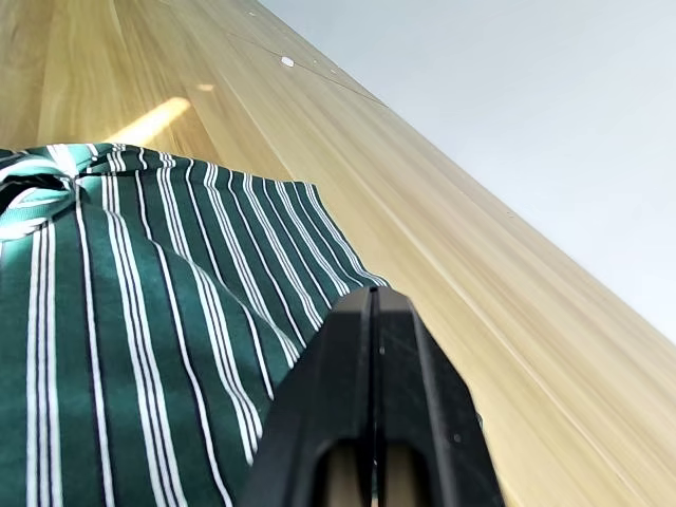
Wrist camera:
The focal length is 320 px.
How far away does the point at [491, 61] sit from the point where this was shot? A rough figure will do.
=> 67 cm
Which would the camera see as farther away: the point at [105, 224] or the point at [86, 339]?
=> the point at [105, 224]
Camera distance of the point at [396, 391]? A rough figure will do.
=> 6 cm
